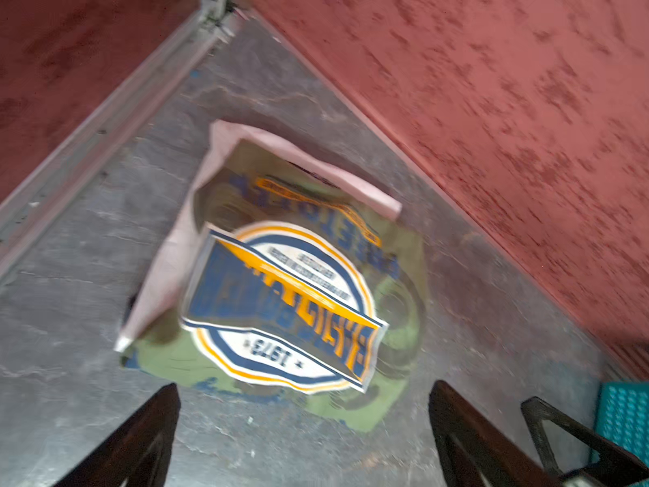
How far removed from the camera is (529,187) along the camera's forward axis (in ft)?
1.292

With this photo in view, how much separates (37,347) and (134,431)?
0.760 feet

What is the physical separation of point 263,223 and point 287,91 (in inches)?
8.77

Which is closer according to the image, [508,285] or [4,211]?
[4,211]

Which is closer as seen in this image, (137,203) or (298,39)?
(137,203)

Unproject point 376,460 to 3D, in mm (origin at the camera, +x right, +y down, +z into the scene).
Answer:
(60, 240, 330)

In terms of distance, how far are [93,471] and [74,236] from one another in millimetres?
245

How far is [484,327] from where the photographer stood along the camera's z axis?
44.6 centimetres

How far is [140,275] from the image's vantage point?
0.244 meters

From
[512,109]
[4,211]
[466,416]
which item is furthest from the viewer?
[512,109]

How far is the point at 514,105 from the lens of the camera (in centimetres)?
31.9

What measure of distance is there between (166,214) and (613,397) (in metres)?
0.782

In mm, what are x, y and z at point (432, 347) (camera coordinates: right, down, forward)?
(148, 135, 393)

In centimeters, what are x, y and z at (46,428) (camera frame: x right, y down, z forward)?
(-22.2, 13.8, 20.1)

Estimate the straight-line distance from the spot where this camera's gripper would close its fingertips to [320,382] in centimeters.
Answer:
15.4

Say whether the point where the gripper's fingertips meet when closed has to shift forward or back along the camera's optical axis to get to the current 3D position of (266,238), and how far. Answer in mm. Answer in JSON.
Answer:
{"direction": "forward", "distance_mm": 103}

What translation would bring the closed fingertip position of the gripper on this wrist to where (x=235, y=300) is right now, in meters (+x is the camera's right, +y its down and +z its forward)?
(-0.055, -0.013, 0.094)

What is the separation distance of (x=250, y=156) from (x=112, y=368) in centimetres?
21.4

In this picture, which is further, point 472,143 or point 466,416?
point 472,143

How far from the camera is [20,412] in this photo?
0.642 ft

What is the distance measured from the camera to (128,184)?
0.249m

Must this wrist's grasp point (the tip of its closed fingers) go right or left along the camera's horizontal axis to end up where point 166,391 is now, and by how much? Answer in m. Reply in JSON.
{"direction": "left", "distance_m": 0.043}

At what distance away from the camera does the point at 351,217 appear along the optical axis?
26.3 cm

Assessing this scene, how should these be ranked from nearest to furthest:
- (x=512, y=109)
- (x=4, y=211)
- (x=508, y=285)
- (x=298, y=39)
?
(x=4, y=211)
(x=512, y=109)
(x=298, y=39)
(x=508, y=285)

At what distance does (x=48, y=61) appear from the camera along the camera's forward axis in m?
0.198

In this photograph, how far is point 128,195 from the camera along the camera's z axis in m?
0.248

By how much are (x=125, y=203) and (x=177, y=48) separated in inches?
7.08
